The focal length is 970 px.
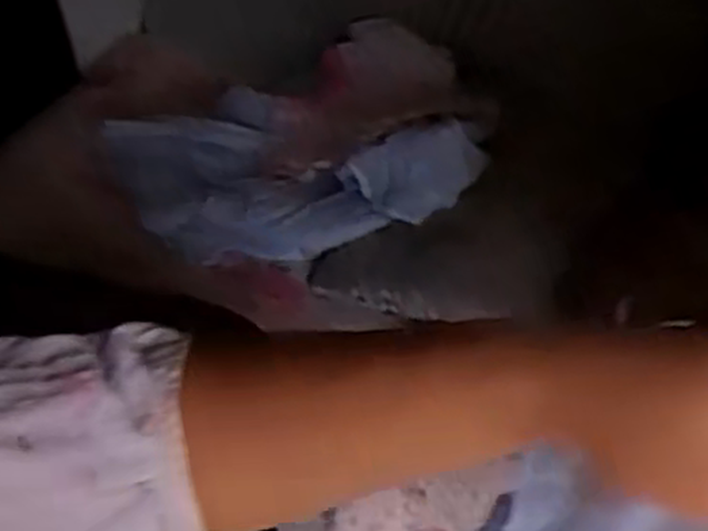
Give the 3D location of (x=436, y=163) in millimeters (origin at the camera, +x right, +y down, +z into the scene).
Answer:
(94, -116, 1092)

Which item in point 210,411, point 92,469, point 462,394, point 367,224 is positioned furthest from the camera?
point 367,224

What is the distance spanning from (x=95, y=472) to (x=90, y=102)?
111.0 cm

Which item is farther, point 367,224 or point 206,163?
point 206,163

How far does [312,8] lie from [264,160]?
1.716ft

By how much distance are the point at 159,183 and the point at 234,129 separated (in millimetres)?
129

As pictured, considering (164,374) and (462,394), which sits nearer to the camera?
(462,394)

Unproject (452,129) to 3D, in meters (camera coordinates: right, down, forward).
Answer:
(0.114, -0.158, 1.116)

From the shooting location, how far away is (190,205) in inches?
48.54

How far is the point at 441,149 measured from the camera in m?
1.098

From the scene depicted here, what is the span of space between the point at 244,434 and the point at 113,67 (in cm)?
123.8

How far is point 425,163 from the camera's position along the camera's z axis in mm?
1095

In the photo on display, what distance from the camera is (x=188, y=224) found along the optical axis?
1250mm

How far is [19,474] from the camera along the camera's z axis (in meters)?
0.315

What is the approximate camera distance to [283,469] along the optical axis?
37.1 centimetres

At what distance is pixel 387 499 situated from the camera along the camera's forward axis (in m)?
1.117

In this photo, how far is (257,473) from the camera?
1.241ft

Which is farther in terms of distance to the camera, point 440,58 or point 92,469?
point 440,58

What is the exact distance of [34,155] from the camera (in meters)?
1.356

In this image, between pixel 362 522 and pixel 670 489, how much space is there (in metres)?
0.896

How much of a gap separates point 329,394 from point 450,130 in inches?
31.70

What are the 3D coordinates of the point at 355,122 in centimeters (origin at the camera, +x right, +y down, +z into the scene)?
(0.2, -18.3, 123.7)

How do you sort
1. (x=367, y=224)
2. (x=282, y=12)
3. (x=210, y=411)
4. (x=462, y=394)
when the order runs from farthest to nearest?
1. (x=282, y=12)
2. (x=367, y=224)
3. (x=210, y=411)
4. (x=462, y=394)
